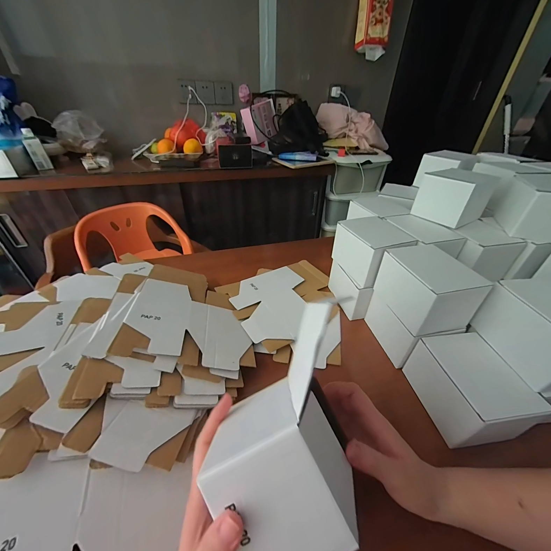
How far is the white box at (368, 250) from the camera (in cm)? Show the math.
Edge pixels: (357, 288), (411, 236)
Actual size ~ 14.3 cm
Apparent size = sqrt((411 - 357)**2 + (288 - 236)**2) = 75 px
Focal length ~ 240 px
Distance from the camera = focal length * actual size / apparent size = 240 * 14.3 / 75 = 45.8 cm
